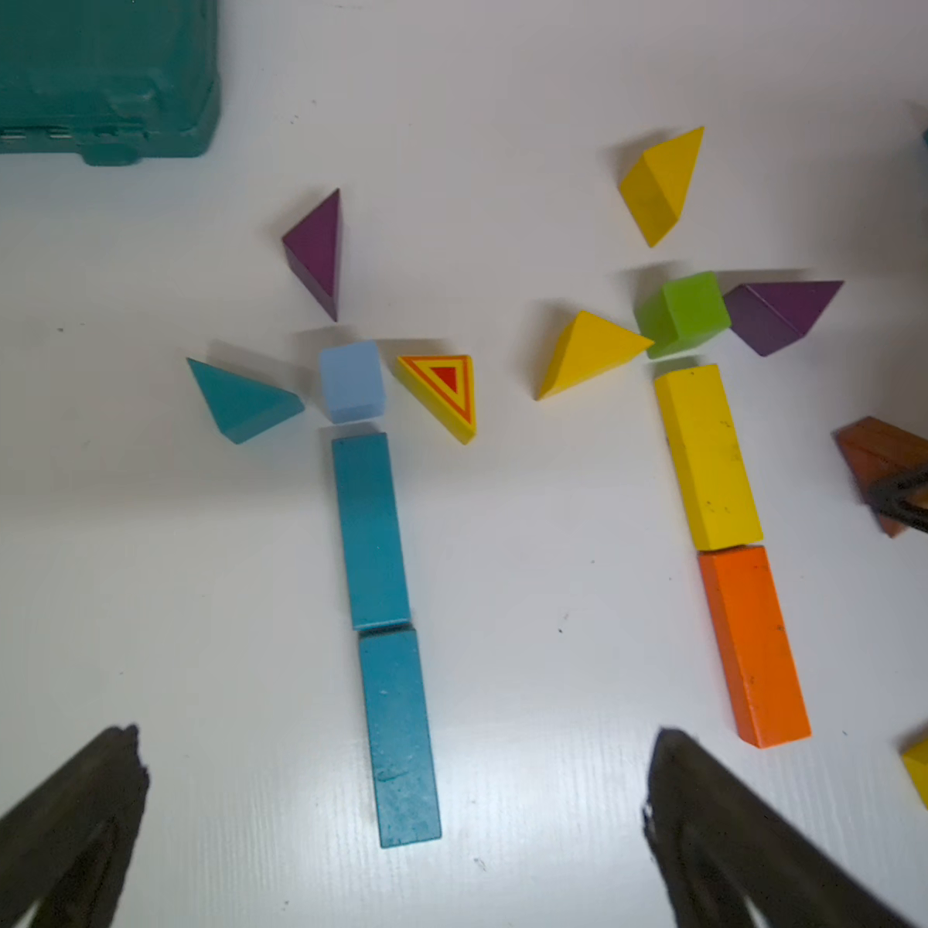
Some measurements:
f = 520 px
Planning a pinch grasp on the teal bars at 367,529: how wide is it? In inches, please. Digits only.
1.2
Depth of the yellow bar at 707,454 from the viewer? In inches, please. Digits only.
10.7
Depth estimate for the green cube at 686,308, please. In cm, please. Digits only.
26.7
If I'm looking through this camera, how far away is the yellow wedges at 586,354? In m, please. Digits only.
0.264
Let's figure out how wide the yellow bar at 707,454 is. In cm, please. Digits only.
3.4
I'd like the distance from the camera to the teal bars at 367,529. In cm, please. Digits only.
25.9
